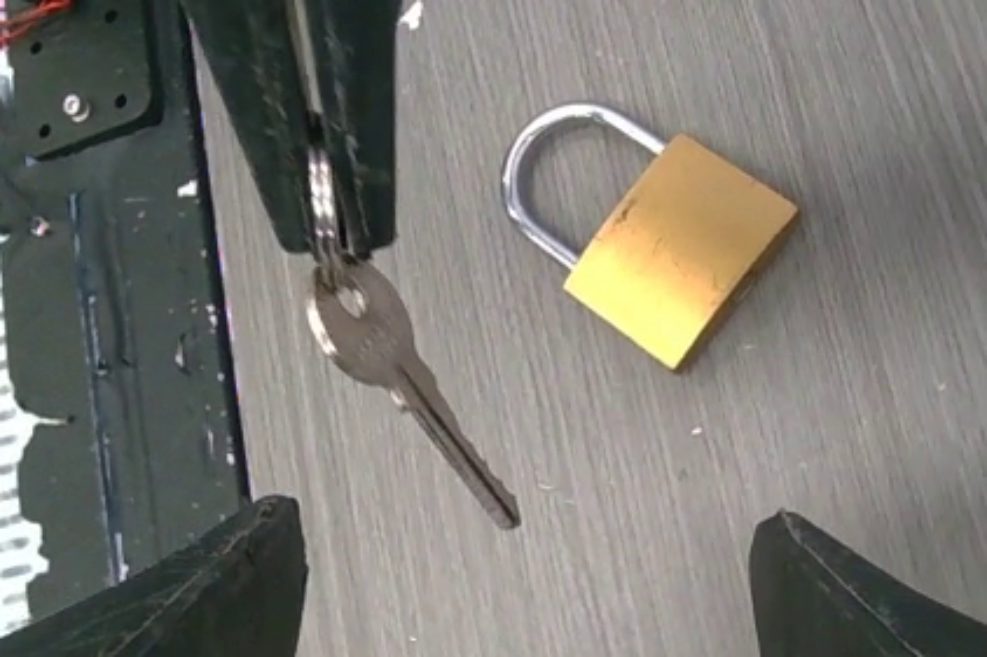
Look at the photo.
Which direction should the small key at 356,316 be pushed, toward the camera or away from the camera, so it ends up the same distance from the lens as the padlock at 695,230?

Away from the camera

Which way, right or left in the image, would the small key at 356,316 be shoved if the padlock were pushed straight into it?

Left

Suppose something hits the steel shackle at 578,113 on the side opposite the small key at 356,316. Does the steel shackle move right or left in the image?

Left

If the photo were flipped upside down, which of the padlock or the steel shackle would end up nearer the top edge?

The padlock

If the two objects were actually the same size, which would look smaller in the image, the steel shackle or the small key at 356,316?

The steel shackle

